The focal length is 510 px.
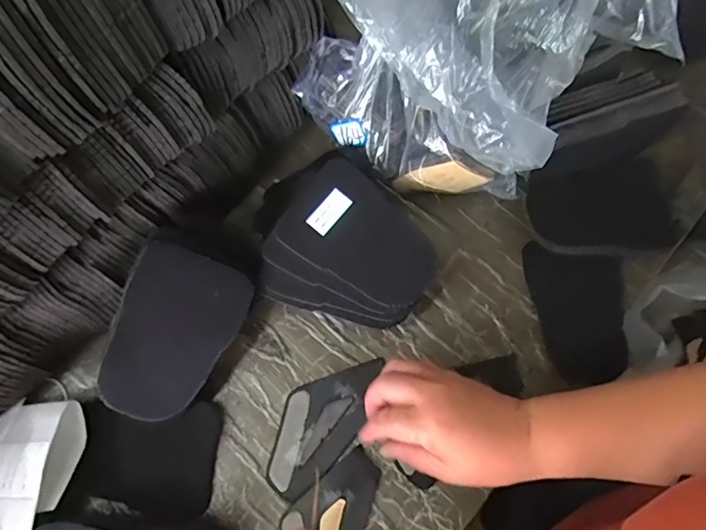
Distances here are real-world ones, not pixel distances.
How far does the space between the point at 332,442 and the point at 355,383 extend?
0.183 ft

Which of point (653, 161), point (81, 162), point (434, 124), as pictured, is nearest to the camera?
point (81, 162)

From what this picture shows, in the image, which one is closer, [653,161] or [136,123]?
[136,123]

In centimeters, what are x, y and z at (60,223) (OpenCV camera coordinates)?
(-20.1, -2.8, 34.9)

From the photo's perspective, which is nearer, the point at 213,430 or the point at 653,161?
the point at 213,430

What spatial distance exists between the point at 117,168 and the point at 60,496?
26.0cm

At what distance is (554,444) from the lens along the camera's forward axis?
351 millimetres

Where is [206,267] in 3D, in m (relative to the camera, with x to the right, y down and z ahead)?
(-0.124, 0.002, 0.431)

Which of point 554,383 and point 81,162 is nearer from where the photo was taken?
point 81,162

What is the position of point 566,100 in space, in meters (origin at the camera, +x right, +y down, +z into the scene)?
(0.191, -0.147, 0.455)

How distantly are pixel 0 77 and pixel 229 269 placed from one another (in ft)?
0.707

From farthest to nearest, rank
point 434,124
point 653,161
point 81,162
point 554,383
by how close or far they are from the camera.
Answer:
point 653,161 → point 554,383 → point 434,124 → point 81,162

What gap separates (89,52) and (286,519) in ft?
1.245

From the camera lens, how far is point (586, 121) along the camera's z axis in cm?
45.7

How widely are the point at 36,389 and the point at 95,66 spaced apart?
0.309 meters

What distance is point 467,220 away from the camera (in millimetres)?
510

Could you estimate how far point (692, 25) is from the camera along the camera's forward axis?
1.775ft

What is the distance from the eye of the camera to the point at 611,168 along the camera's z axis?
1.729 ft

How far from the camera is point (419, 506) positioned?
440 mm

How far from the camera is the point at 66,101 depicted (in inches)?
11.56

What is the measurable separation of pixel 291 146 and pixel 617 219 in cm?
35.0

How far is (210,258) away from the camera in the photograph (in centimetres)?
43.4

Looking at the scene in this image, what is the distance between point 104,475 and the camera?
0.423m
